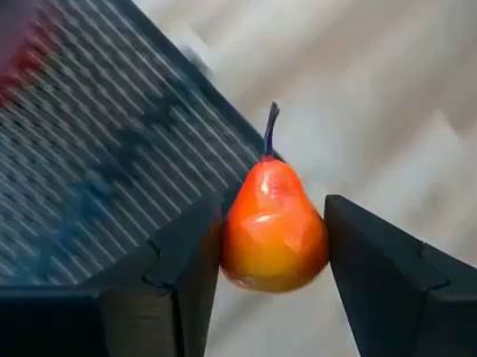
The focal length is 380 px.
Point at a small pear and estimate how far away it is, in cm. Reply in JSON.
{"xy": [275, 236], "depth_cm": 9.5}
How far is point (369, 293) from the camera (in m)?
0.076
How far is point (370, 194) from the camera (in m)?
0.371
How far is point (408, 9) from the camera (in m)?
0.393
